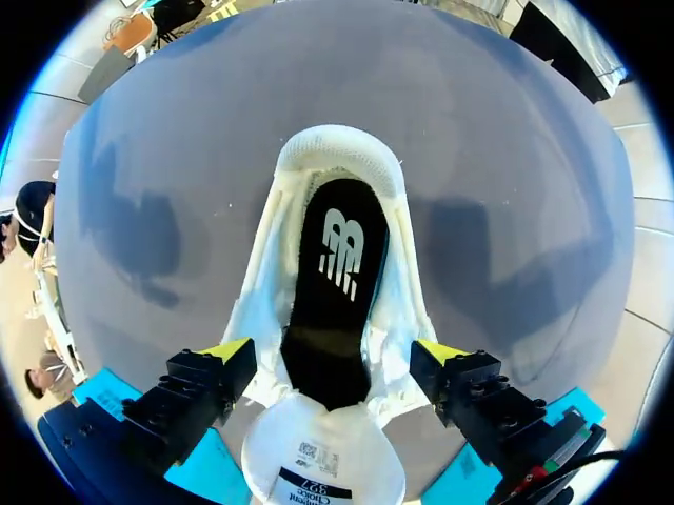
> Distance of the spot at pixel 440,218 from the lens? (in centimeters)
About 17.7 cm
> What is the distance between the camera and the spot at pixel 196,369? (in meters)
About 0.063 m
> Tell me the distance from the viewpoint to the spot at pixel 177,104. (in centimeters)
About 17.1 cm
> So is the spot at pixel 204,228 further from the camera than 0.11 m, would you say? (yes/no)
Yes
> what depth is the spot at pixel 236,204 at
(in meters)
About 0.186 m
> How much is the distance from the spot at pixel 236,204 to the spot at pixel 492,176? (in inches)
About 9.7 in
